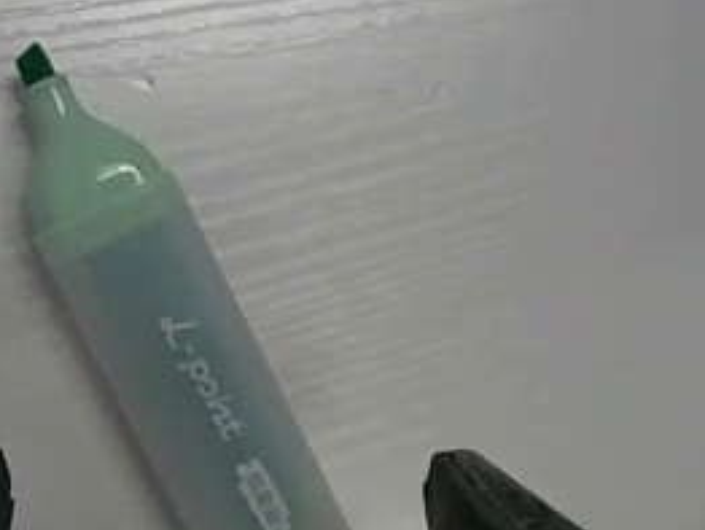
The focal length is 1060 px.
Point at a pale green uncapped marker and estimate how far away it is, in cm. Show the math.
Location: (195, 415)
Edge pixels: (100, 387), (240, 313)
Span in pixels = √((240 - 100)² + (387 - 313)²) = 158 px
True span ≈ 2.6 cm
Depth = focal length × true span / span in pixels = 1060 × 2.6 / 158 = 17.4 cm
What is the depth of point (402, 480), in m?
0.184
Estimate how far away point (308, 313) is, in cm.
17.9
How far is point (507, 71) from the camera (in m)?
0.187
